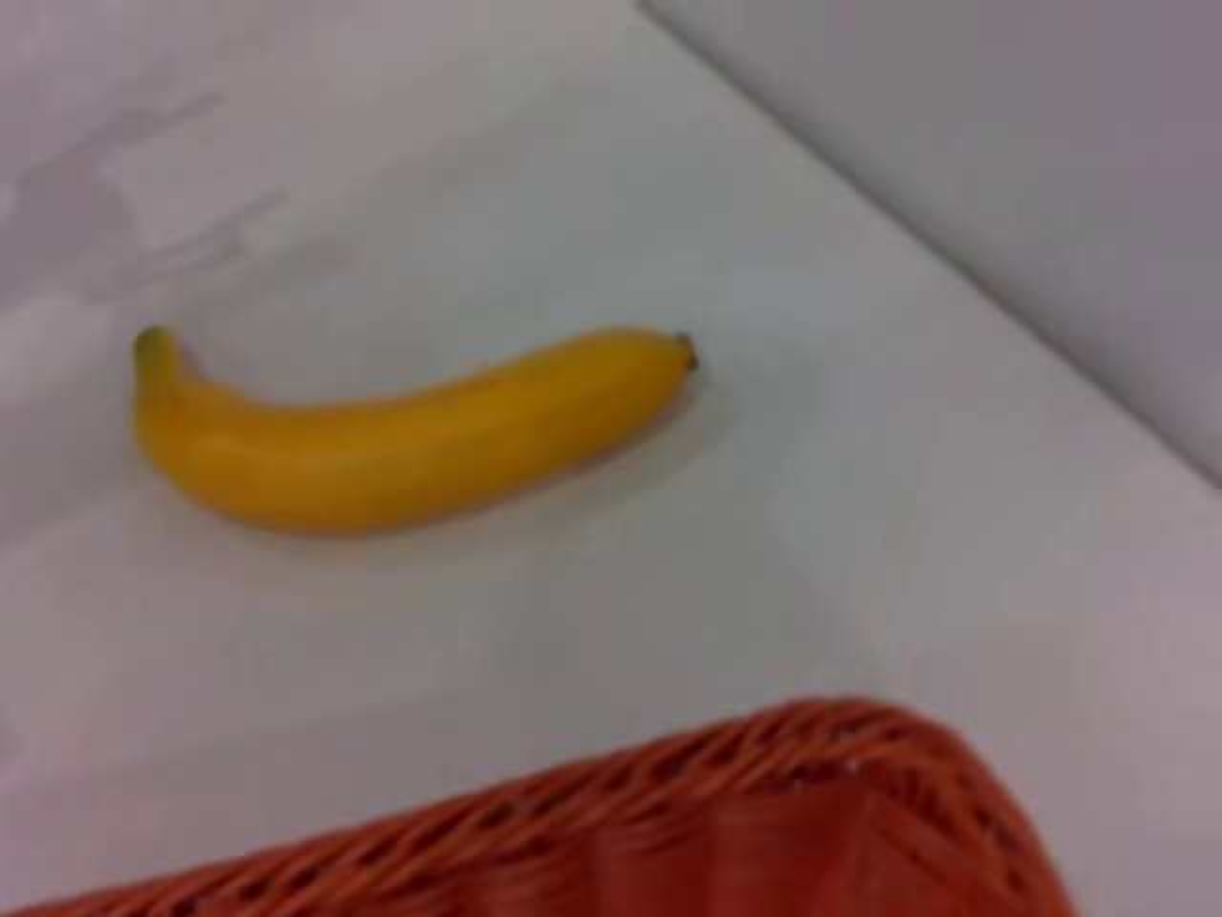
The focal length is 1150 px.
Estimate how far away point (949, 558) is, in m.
0.36
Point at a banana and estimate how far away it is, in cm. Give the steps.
Location: (401, 447)
Edge pixels: (134, 430), (640, 432)
Size in pixels = √((640 − 134)² + (432 − 430)²) = 506 px
True size ≈ 16.1 cm
Distance from the camera = focal length × true size / size in pixels = 1150 × 16.1 / 506 = 36.6 cm
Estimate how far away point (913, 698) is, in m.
0.34
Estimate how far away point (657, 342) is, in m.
0.38
